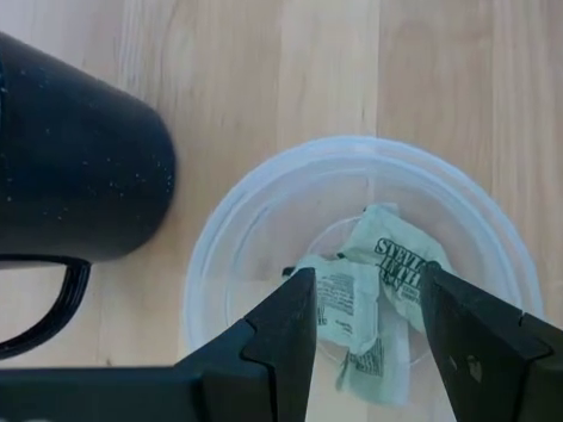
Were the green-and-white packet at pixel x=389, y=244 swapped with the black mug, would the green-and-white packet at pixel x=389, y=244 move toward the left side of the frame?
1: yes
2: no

1: yes

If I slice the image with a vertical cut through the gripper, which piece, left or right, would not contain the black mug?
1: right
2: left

1: right

